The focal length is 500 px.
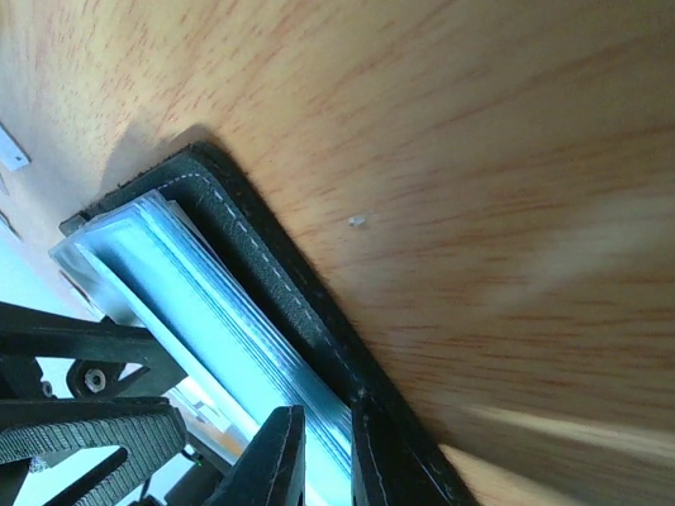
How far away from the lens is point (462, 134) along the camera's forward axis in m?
0.041

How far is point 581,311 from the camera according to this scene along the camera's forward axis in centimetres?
4.5

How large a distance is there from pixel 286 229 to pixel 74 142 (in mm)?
73

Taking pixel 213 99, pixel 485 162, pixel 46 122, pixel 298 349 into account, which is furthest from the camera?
pixel 46 122

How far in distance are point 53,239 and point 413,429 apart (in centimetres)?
24.6

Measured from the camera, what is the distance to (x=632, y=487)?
59mm

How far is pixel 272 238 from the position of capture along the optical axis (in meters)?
0.074

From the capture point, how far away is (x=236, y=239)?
0.077 m

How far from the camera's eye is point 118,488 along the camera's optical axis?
13.4 cm

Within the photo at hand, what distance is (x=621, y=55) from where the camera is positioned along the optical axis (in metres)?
0.029

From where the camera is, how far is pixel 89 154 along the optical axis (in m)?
0.115

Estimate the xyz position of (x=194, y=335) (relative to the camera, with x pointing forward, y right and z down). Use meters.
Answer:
(0.111, -0.032, 0.019)

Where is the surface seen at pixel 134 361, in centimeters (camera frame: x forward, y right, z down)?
(16.8, -6.9, 3.7)

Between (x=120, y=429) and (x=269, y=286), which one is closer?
(x=269, y=286)

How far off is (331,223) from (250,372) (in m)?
0.052

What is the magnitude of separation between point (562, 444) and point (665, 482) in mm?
11

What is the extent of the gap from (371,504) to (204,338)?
0.056 m

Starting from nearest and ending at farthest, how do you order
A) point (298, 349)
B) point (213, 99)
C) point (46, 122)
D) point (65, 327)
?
point (213, 99), point (298, 349), point (46, 122), point (65, 327)

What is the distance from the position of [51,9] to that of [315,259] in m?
0.057

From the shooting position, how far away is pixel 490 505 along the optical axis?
0.093 m

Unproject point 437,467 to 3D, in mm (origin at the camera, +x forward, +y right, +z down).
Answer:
(94, 19, 40)

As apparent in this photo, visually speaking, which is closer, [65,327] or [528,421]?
[528,421]
